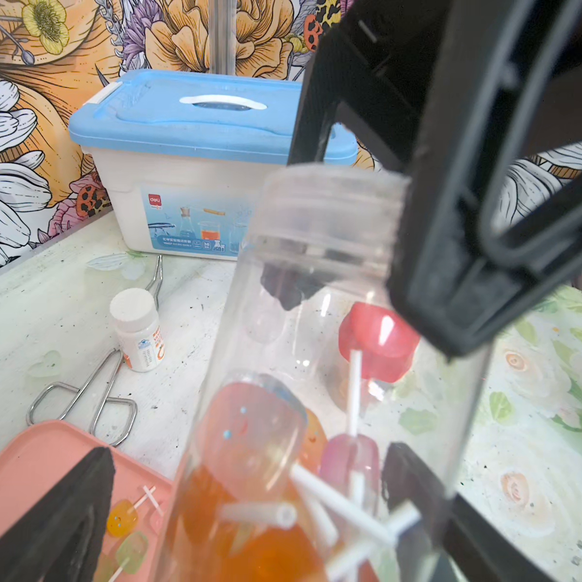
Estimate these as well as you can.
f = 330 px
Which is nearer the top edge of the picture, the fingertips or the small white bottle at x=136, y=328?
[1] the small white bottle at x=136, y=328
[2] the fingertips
[1]
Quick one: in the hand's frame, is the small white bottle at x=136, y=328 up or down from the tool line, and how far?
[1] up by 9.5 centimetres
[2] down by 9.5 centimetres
[2]
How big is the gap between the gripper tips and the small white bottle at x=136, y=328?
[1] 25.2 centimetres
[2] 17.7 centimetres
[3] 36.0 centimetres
[1]
